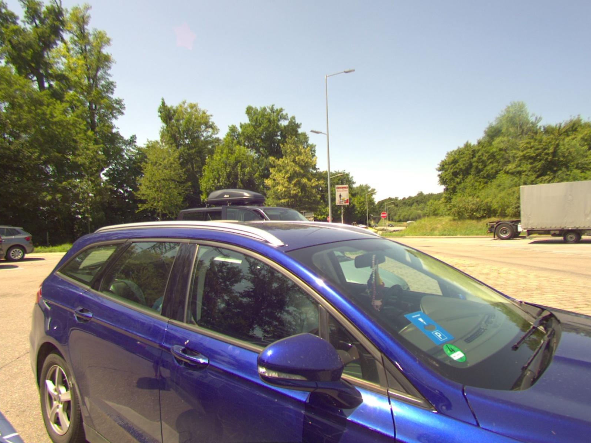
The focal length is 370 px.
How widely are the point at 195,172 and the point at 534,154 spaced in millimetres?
38118

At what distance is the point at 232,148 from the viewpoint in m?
36.7

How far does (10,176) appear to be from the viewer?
950 inches

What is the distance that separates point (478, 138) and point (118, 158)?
4566 centimetres

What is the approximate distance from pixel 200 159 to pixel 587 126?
47167mm

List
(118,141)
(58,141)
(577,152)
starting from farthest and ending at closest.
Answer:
(118,141) > (577,152) > (58,141)

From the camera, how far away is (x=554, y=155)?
3703 cm

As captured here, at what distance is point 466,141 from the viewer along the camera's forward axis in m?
49.5

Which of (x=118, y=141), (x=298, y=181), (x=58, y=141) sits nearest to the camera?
(x=298, y=181)

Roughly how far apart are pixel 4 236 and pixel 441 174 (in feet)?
160

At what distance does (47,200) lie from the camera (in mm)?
23249

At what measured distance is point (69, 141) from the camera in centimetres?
2738

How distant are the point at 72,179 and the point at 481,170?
145 ft

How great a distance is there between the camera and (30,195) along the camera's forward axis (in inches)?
980

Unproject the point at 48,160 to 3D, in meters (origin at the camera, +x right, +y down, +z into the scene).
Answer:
(-17.04, -4.08, 24.36)

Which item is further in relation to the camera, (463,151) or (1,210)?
(463,151)

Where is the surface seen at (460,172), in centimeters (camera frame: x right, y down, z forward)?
(2055, -592, 4751)

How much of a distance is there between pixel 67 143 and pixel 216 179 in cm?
1248

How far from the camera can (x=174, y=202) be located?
3371cm

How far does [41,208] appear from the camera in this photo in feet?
93.2

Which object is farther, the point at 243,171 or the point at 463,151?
the point at 463,151

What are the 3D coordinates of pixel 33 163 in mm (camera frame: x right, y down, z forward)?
(-17460, -3747, 23490)

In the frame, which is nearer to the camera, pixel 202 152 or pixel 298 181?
pixel 298 181
